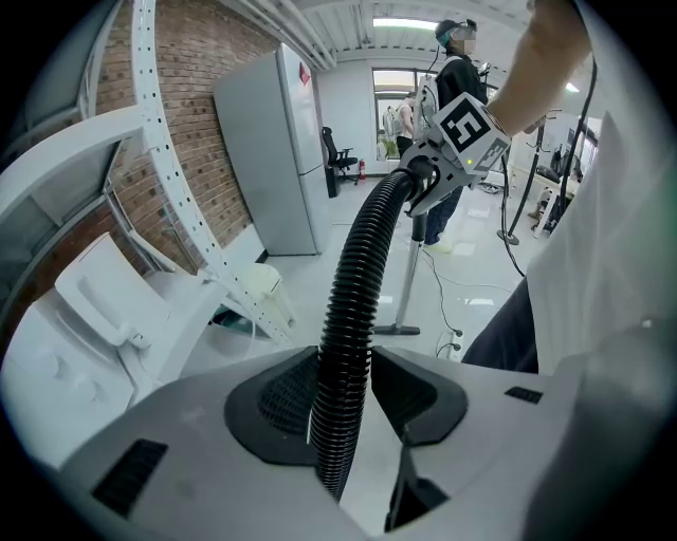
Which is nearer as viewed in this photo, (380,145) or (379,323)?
(379,323)

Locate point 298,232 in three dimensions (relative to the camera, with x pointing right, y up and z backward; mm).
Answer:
(-344, 279, -1224)

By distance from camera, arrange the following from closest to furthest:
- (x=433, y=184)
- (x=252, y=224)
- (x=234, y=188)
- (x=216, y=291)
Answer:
(x=433, y=184)
(x=216, y=291)
(x=234, y=188)
(x=252, y=224)

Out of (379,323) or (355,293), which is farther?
(379,323)

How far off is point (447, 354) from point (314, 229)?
117.3 cm

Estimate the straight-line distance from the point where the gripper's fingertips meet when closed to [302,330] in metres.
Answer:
0.86

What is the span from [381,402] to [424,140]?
33.2 cm

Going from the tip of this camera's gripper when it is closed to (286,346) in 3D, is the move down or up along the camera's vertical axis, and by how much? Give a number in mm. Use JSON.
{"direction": "down", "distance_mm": 302}

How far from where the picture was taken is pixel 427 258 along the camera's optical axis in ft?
3.96

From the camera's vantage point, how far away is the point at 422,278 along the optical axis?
106.0cm

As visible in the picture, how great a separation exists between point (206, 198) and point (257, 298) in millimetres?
835

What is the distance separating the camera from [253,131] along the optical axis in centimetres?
73.0

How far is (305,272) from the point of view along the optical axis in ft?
4.08

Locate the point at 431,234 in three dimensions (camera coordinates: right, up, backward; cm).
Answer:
(78.9, 30.4, -130.2)

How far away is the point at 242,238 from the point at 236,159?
599 mm

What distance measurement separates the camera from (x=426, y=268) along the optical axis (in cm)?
112.2

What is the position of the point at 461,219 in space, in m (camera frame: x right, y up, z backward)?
(1.456, 0.598, -1.644)

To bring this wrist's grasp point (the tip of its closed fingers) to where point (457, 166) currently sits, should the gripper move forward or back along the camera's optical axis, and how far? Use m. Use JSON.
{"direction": "forward", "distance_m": 0.064}

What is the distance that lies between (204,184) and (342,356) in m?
1.26

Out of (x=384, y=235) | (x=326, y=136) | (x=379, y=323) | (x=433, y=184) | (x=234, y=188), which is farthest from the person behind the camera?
(x=326, y=136)

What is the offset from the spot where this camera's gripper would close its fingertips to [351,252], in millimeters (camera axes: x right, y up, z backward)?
(-1, 65, -8)

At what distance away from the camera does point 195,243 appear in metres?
0.28

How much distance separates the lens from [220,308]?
838 mm

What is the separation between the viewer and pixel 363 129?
8.927 ft

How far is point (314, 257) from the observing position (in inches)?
54.07

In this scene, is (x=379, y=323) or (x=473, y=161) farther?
(x=379, y=323)

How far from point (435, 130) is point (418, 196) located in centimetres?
10.5
